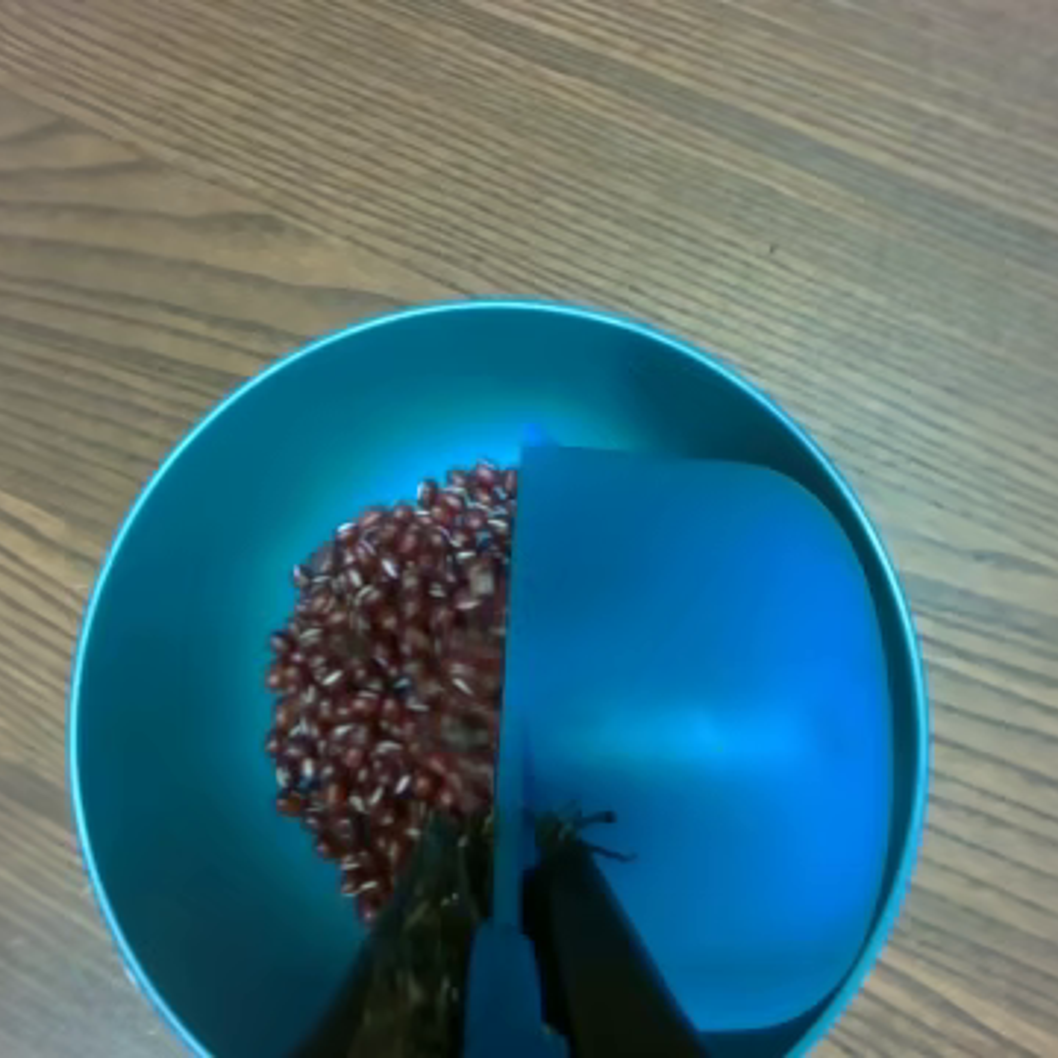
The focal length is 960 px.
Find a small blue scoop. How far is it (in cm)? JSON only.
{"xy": [695, 700], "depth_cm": 10.5}
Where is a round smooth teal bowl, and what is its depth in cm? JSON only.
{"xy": [412, 395], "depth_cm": 22.0}
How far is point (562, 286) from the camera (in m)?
0.298
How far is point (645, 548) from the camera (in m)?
0.116
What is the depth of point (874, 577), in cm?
18.3
